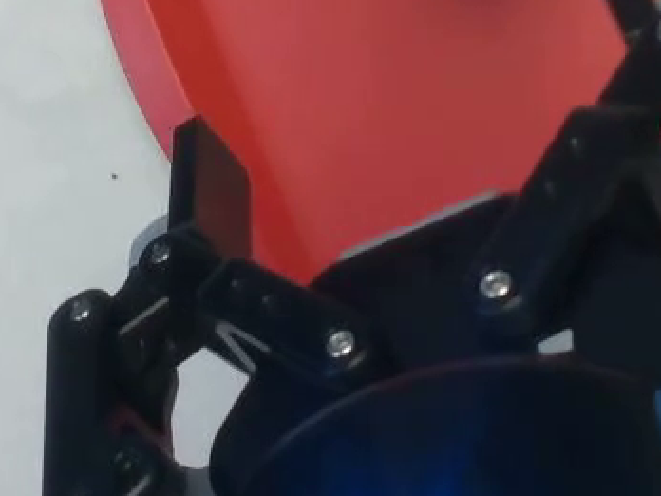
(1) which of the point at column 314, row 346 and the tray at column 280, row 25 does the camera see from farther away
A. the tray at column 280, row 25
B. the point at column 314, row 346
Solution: A
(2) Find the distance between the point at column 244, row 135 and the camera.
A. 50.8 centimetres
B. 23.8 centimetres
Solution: A
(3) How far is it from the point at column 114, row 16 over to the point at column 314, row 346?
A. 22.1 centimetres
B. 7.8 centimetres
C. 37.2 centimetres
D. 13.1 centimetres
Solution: C
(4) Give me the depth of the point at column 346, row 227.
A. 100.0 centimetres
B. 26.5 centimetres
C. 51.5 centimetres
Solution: C
